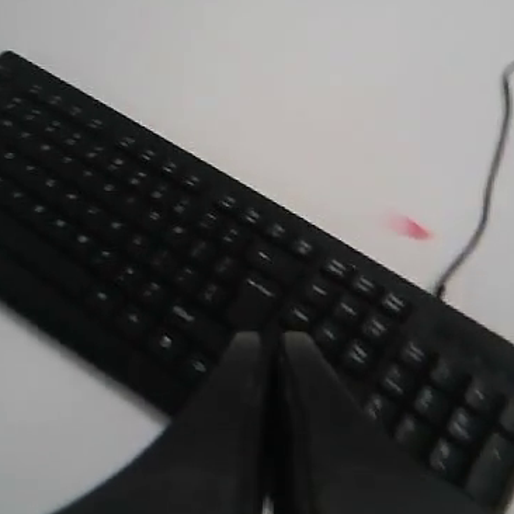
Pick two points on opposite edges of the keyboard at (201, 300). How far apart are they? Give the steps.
True span ≈ 14.2 cm
Edges: (145, 398), (262, 197)
Span in pixels = √((262 − 145)² + (398 − 197)²) = 233 px
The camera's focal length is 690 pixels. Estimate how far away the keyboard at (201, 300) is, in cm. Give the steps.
Distance = focal length × true span / span in pixels = 690 × 14.2 / 233 = 42.1 cm
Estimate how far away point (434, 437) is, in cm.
34.3
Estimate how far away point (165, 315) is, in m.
0.385
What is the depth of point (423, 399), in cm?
35.3
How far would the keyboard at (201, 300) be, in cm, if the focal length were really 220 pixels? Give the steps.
Distance = focal length × true span / span in pixels = 220 × 14.2 / 233 = 13.4 cm
